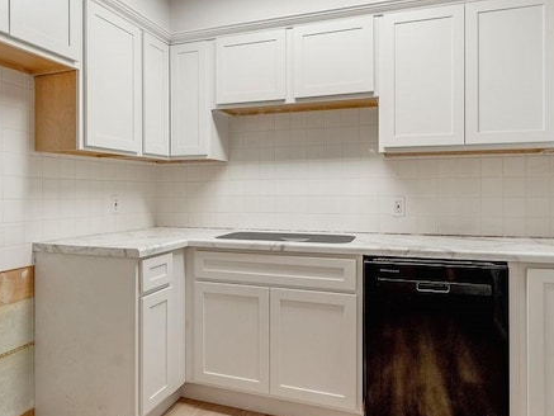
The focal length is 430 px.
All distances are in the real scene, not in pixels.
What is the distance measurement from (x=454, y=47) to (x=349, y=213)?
3.61ft

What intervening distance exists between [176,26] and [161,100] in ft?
1.85

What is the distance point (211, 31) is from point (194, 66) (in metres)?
0.24

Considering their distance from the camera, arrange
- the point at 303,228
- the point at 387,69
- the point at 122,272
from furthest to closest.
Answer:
the point at 303,228
the point at 387,69
the point at 122,272

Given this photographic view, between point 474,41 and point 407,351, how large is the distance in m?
1.57

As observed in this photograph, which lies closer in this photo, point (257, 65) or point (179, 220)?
point (257, 65)

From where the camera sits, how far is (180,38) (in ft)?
8.99

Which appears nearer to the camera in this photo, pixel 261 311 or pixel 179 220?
pixel 261 311

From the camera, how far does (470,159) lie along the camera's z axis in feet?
8.25

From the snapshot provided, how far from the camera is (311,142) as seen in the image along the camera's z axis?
2783 mm

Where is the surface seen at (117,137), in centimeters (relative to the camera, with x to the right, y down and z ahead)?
(-87, -38, 228)

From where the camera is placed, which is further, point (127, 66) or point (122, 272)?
point (127, 66)

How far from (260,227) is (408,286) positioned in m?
1.15

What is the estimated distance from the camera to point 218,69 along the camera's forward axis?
2.64 meters

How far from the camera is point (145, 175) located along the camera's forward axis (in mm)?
2990

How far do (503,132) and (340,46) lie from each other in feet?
3.17

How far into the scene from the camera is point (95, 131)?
2.12m

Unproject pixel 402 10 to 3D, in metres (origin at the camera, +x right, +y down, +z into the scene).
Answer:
(0.67, -1.06, 2.30)

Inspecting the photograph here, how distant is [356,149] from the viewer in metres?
2.69

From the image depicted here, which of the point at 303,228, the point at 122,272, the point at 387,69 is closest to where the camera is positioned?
the point at 122,272

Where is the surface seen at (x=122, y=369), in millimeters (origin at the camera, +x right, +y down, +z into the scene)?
(-716, 743, 1976)

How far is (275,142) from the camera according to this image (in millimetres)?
2855

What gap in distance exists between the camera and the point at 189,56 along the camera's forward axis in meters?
2.72
